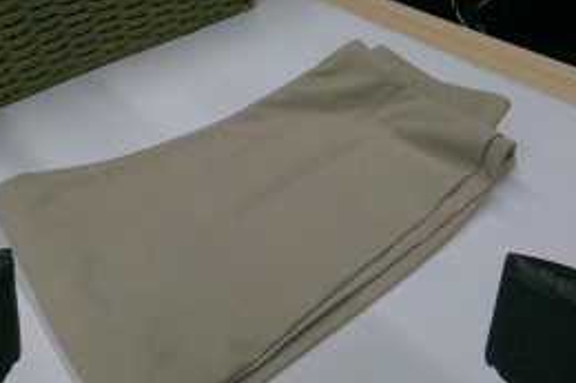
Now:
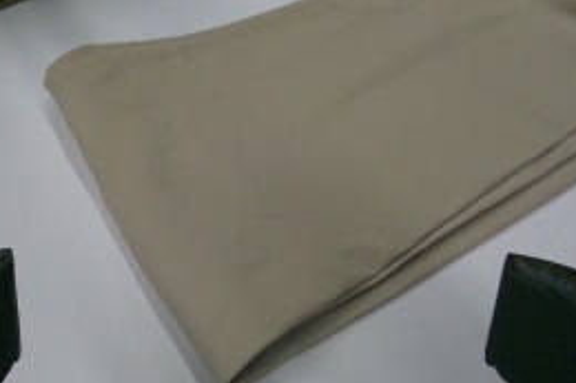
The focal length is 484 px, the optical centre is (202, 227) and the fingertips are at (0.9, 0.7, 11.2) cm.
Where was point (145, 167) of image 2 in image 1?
[75, 278]
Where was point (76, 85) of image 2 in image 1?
[16, 208]
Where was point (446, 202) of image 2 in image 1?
[311, 297]
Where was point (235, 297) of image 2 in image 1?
out of view
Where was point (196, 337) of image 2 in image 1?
out of view
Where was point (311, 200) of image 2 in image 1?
[208, 300]
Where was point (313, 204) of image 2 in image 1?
[210, 303]
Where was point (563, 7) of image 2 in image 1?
[399, 134]
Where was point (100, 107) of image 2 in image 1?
[37, 226]
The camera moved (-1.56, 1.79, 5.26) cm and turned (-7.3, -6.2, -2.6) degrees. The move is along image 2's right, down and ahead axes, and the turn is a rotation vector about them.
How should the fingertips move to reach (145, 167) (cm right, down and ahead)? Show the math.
Match in image 1: (75, 278)
Lens distortion: small
With the camera's turn undone = (75, 278) rotated by (7.3, 6.2, 2.6) degrees = (129, 211)
Shift in y = 211 - 167 = 44 px
Pixels from centre = 211 - 227 = -16 px
Depth = (focal length * move down - pixels from centre * move ahead) / shift = (484 * 1.79 - (-16) * 5.26) / 44 = (866.36 - (-84.16)) / 44 = 950.52 / 44 = 21.6 cm
Right of the camera = (x - centre x) * depth / focal length = (145 - 202) * 21.6 / 484 = -2.5 cm
Down from the camera = (y - centre y) * depth / focal length = (167 - 227) * 21.6 / 484 = -2.7 cm
Offset = (right, down, depth) - fingertips = (-2.5, -2.7, 21.6) - (0.9, 0.7, 11.2) = (-3.4, -3.4, 10.4) cm
Between the fingers? no
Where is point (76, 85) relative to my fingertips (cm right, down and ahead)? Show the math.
Match in image 1: (16, 208)
Lens distortion: small
With the camera's turn undone = (16, 208) rotated by (7.3, 6.2, 2.6) degrees = (74, 140)
Shift in y = 140 - 85 = 55 px
Pixels from centre = 140 - 227 = -87 px
Depth = (focal length * move down - pixels from centre * move ahead) / shift = (484 * 1.79 - (-87) * 5.26) / 55 = (866.36 - (-457.62)) / 55 = 1323.98 / 55 = 24.1 cm
Right of the camera = (x - centre x) * depth / focal length = (76 - 202) * 24.1 / 484 = -6.3 cm
Down from the camera = (y - centre y) * depth / focal length = (85 - 227) * 24.1 / 484 = -7.1 cm
Offset = (right, down, depth) - fingertips = (-6.3, -7.1, 24.1) - (0.9, 0.7, 11.2) = (-7.2, -7.8, 12.9) cm
Between the fingers? no
